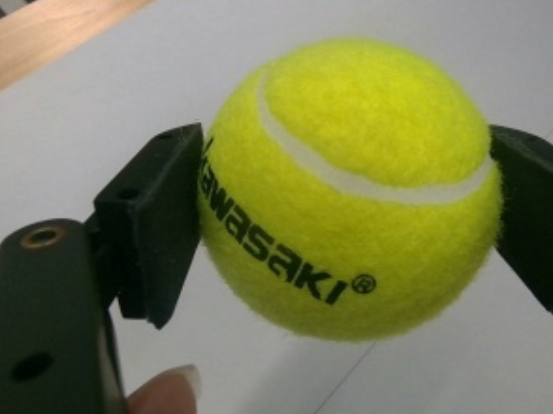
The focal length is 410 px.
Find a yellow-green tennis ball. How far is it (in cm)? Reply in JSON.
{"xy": [347, 251], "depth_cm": 7.9}
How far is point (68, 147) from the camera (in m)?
0.27
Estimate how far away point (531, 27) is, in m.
0.33
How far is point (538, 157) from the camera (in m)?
0.09
